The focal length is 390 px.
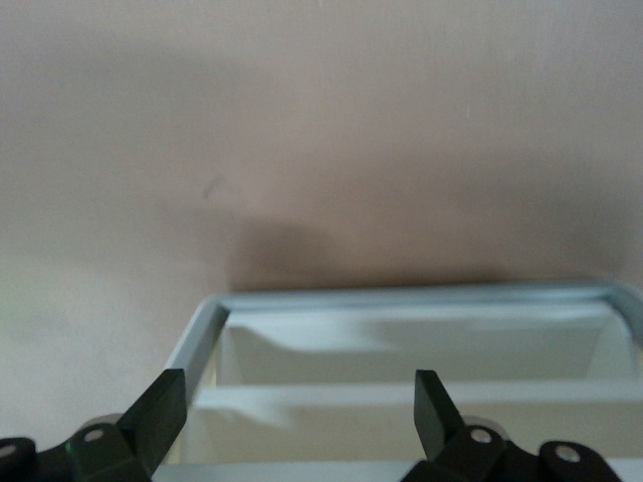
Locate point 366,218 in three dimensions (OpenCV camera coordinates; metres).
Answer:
(0.026, -0.017, 0.247)

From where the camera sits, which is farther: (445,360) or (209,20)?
(445,360)

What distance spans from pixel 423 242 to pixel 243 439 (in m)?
0.16

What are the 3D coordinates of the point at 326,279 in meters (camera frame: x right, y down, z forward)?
(0.001, 0.024, 0.270)

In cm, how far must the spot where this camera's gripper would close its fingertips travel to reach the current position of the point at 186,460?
7.5

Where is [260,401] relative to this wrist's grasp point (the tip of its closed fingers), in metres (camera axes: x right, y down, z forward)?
(-0.023, 0.018, 0.037)

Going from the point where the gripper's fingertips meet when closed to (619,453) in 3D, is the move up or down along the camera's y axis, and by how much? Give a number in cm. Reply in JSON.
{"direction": "down", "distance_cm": 4.7}

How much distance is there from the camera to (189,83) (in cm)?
21.5

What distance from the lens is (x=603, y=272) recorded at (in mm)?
255

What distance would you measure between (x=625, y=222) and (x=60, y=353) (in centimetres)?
42.4

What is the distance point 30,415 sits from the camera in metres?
0.36

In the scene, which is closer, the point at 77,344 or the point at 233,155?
the point at 233,155

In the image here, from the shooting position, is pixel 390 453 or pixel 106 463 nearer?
pixel 106 463

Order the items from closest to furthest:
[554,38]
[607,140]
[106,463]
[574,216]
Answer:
[106,463] < [554,38] < [607,140] < [574,216]

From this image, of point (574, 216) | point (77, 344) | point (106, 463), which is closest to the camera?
point (106, 463)

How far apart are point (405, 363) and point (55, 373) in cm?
29.3

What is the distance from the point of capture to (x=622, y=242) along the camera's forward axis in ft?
0.80

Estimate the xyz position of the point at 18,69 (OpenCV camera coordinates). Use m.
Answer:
(-0.171, -0.098, 0.217)

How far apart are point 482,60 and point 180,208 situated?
0.20 meters

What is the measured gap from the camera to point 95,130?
23.0cm

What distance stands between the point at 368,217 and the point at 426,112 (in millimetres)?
70

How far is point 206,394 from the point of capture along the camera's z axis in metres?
0.20

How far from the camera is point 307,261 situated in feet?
0.87

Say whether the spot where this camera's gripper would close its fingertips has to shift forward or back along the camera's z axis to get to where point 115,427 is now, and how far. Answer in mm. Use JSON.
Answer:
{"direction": "back", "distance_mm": 56}

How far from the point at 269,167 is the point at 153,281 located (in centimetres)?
12.4

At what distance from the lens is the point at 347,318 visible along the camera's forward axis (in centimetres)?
25.9

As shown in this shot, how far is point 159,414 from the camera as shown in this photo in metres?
0.13
